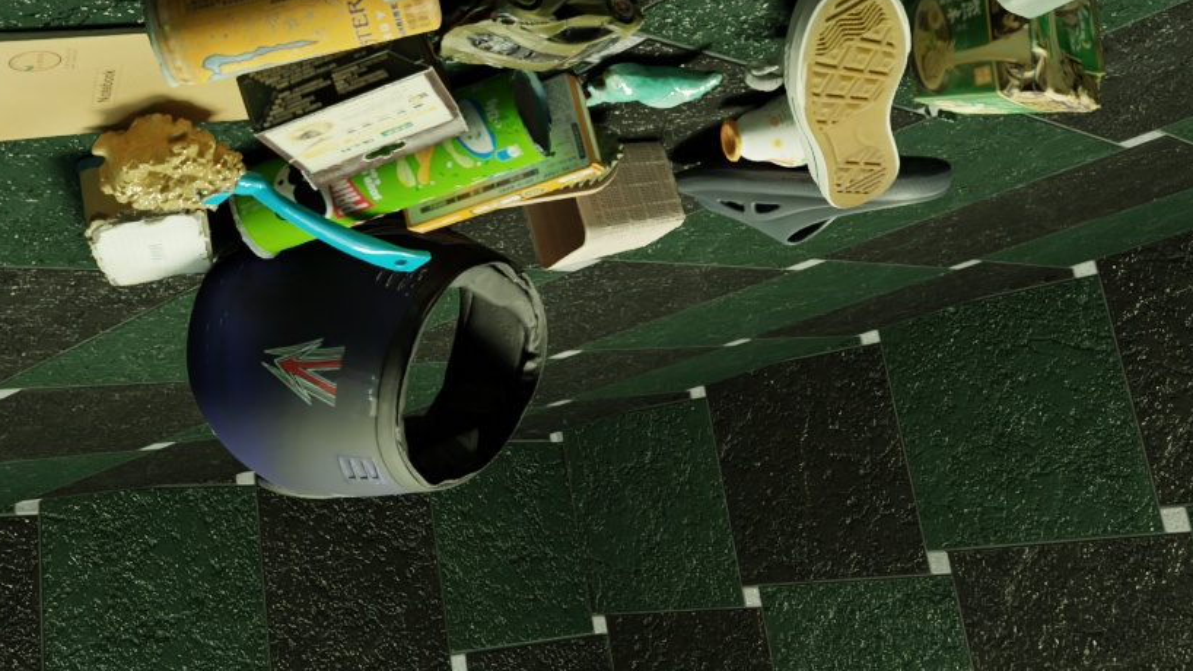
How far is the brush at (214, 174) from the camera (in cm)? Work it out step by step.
Edges: (100, 178), (429, 255)
Real size across the line of sight ≈ 22.9 cm
Size in pixels = √((429 - 100)² + (255 - 178)²) = 338 px
Focal length ≈ 1340 px
Depth = focal length · real size / size in pixels = 1340 · 22.9 / 338 = 90.8 cm
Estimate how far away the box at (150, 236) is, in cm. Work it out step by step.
Edges: (84, 231), (211, 232)
Real size across the line of sight ≈ 9.4 cm
Size in pixels = √((211 - 84)² + (232 - 231)²) = 127 px
Depth = focal length · real size / size in pixels = 1340 · 9.4 / 127 = 99.2 cm
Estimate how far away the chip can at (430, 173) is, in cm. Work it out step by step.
Edges: (235, 223), (549, 104)
Real size across the line of sight ≈ 24.1 cm
Size in pixels = √((549 - 235)² + (223 - 104)²) = 336 px
Depth = focal length · real size / size in pixels = 1340 · 24.1 / 336 = 96.1 cm
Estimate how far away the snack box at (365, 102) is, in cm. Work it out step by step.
Edges: (254, 136), (440, 71)
Real size across the line of sight ≈ 12.3 cm
Size in pixels = √((440 - 254)² + (136 - 71)²) = 197 px
Depth = focal length · real size / size in pixels = 1340 · 12.3 / 197 = 83.7 cm
